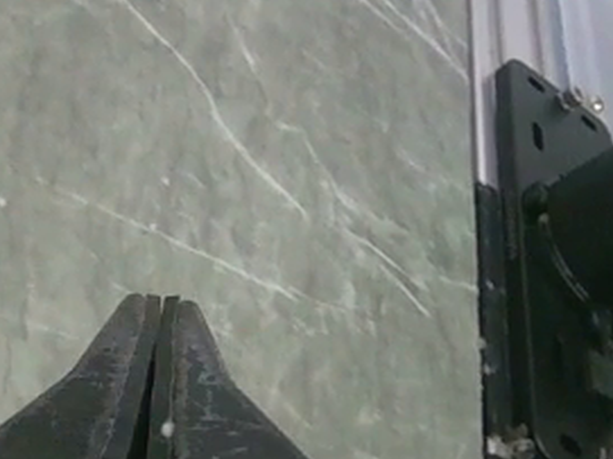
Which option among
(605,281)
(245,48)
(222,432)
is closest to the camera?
(222,432)

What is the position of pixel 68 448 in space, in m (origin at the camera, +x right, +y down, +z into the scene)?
(-0.022, 0.020, 0.087)

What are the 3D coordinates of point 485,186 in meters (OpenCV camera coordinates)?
(0.070, -0.017, 0.401)

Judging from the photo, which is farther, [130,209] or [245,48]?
[245,48]

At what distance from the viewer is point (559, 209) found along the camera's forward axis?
1.248 ft

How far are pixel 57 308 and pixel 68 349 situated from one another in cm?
1.1

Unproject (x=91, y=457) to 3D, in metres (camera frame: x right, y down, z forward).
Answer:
(-0.019, 0.020, 0.085)

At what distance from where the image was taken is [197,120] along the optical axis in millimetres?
312

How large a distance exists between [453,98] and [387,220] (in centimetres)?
9.5

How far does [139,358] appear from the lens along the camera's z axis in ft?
0.37

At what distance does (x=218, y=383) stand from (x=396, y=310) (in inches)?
8.90

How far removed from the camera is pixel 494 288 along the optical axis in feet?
1.21

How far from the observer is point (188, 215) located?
0.949 ft

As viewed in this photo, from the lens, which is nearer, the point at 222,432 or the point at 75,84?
the point at 222,432

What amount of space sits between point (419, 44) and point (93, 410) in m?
0.35

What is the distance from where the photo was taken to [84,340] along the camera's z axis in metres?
0.24

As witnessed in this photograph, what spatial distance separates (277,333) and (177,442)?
0.20m

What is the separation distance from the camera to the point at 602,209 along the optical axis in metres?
0.37

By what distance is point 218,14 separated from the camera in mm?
347

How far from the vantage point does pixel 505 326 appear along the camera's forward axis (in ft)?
1.19

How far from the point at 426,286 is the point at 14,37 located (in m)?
0.16

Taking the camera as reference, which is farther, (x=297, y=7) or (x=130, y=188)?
(x=297, y=7)

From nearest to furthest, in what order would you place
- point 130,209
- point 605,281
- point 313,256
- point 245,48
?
point 130,209
point 313,256
point 245,48
point 605,281
